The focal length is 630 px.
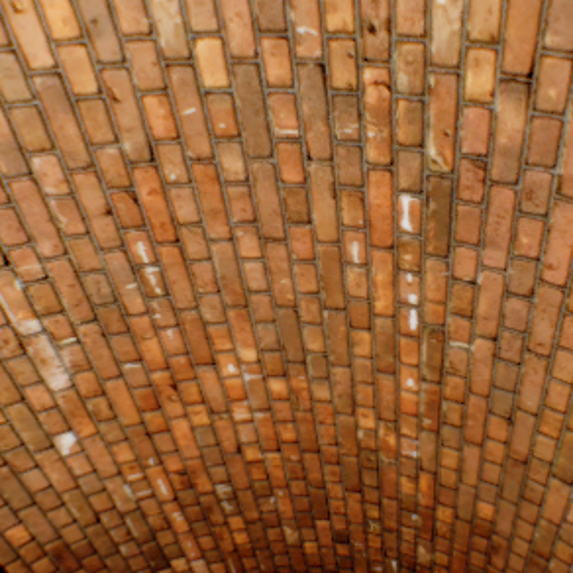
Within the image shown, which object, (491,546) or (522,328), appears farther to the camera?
(491,546)

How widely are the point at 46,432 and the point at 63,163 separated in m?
1.27

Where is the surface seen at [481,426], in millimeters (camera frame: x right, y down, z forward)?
(787, 560, 2421)

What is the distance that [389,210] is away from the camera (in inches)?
76.8

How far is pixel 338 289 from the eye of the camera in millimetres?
2249

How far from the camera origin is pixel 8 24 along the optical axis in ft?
5.76

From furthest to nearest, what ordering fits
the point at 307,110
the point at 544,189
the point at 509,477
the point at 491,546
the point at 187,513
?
the point at 187,513 > the point at 491,546 > the point at 509,477 > the point at 307,110 > the point at 544,189

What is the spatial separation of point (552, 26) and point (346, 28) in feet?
1.70

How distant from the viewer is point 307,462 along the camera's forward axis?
3.04m

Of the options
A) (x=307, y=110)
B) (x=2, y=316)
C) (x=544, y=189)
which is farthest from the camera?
(x=2, y=316)

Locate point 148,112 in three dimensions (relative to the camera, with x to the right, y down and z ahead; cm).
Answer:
(-39, -51, 191)

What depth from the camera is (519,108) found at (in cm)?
155

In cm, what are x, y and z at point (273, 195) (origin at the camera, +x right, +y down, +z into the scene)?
(-3, -29, 204)

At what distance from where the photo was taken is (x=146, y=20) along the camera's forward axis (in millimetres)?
1736

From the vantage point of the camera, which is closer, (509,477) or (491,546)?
(509,477)

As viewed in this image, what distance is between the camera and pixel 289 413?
2.80m

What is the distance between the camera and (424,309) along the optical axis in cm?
216

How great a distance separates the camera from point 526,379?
6.98 feet

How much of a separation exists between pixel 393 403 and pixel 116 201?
133cm

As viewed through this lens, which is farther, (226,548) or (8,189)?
(226,548)

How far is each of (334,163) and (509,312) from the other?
0.75 meters

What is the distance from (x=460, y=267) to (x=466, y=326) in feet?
0.85

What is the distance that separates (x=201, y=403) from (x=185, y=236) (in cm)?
90
